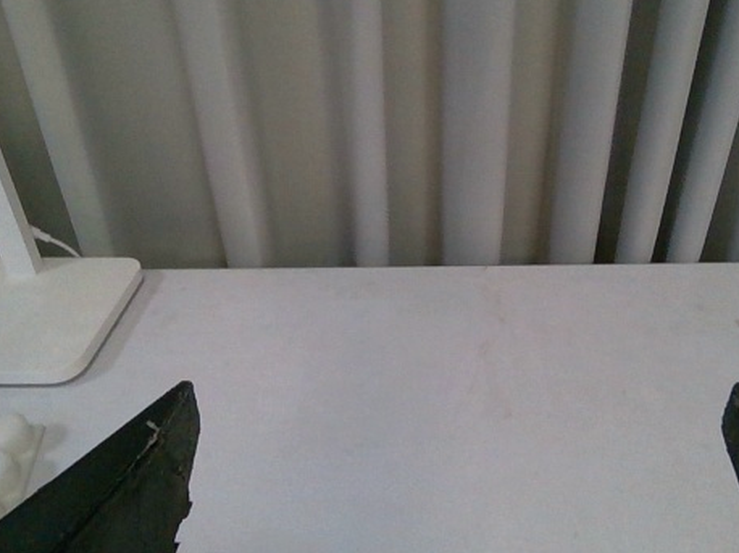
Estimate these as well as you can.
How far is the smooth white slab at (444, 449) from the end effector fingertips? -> 325 mm
